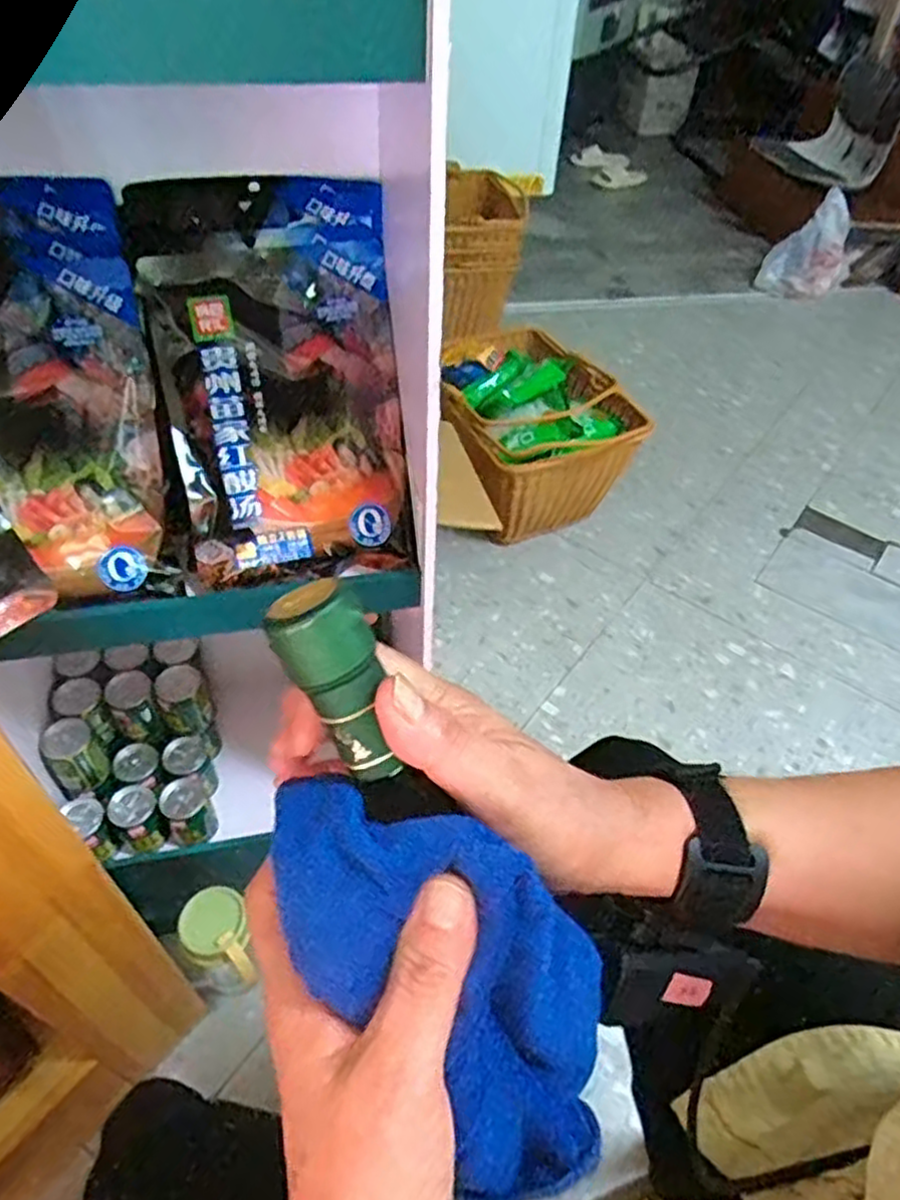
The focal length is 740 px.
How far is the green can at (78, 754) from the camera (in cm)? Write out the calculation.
Edges: (59, 719), (97, 793)
True size ≈ 8.9 cm
Size in pixels = sqrt((97 - 59)^2 + (793 - 719)^2) = 83 px
Distance = focal length * true size / size in pixels = 740 * 8.9 / 83 = 79.3 cm
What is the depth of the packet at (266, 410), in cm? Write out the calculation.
Edges: (241, 177), (287, 580)
True size ≈ 31.9 cm
Size in pixels = sqrt((287 - 241)^2 + (580 - 177)^2) = 406 px
Distance = focal length * true size / size in pixels = 740 * 31.9 / 406 = 58.1 cm
